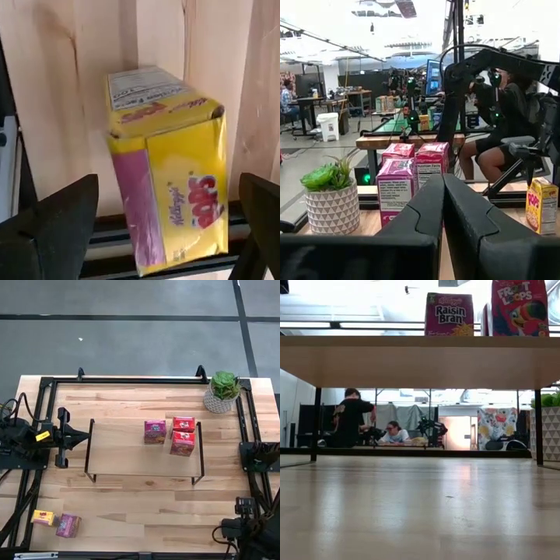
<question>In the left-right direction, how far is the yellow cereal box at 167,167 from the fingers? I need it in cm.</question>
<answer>left by 0.4</answer>
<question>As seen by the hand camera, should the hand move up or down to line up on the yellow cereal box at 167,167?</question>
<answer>up</answer>
